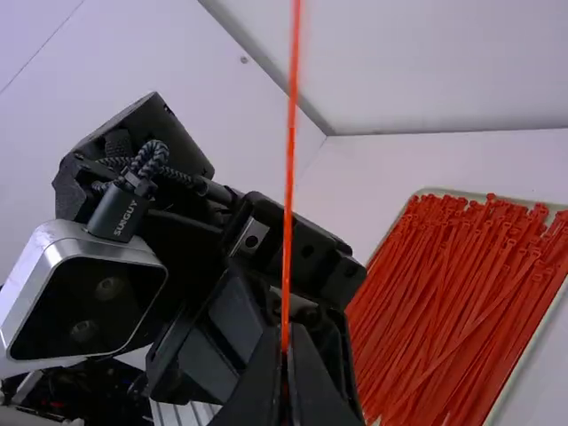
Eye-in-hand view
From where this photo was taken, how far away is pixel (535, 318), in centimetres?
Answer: 36 cm
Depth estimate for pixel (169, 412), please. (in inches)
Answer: 27 in
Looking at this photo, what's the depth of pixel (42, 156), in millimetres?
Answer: 686 mm
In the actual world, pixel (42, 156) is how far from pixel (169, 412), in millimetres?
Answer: 565 mm
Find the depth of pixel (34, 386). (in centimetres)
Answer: 149 cm
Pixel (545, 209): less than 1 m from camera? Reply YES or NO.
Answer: YES
